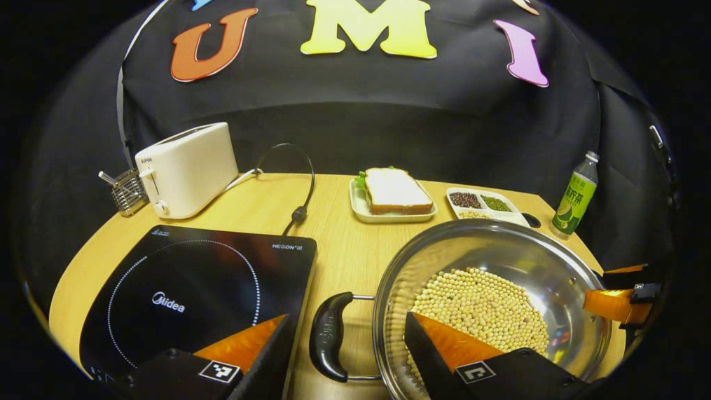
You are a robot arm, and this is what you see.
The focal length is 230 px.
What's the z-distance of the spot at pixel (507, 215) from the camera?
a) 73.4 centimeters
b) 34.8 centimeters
b

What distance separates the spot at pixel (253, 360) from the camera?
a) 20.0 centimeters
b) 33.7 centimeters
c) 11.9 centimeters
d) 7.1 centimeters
d

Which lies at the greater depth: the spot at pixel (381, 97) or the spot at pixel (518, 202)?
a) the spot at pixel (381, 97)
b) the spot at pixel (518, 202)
a

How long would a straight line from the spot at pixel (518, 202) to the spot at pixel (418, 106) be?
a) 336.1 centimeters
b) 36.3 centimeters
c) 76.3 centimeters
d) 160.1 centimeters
b

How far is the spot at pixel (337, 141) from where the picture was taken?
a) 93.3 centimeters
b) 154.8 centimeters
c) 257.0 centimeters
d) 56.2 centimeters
d

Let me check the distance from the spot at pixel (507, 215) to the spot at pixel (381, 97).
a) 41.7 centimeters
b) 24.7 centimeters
a

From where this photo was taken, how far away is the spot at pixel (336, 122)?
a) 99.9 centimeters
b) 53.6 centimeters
b

